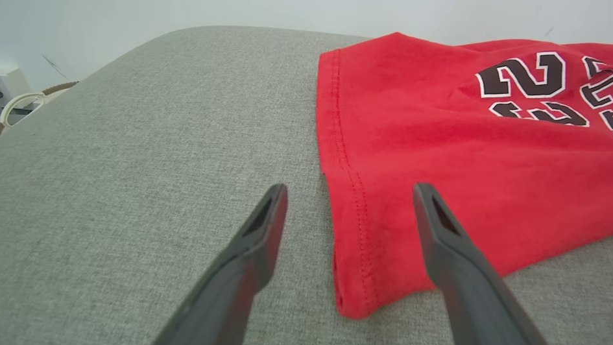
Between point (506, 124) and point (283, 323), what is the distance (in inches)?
7.97

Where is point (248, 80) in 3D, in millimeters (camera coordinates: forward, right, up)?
(295, -52, 84)

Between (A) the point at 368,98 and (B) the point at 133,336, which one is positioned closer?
(B) the point at 133,336

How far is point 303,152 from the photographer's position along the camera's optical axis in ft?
0.705

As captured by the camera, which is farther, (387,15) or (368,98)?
(387,15)

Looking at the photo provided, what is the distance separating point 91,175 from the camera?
21.2 centimetres

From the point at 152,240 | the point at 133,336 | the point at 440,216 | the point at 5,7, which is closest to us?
the point at 440,216

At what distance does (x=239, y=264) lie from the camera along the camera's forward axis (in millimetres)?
78

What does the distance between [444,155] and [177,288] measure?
17.7cm

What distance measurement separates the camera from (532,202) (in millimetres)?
171

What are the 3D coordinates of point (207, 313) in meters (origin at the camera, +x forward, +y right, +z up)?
(0.067, -0.021, -0.030)

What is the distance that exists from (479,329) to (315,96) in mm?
230

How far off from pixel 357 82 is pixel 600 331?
0.228 m

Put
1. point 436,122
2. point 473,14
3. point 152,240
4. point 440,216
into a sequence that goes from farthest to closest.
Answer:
point 473,14, point 436,122, point 152,240, point 440,216

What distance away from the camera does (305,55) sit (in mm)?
339

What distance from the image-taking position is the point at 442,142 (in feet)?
0.716

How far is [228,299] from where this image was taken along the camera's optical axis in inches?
2.75

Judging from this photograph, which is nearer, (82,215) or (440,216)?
(440,216)

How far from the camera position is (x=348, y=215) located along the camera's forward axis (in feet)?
0.550

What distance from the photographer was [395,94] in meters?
0.260

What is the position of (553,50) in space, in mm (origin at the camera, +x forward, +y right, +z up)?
(251, 217, 109)

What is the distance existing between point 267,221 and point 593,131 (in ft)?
0.837

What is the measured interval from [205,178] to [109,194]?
5.6 centimetres
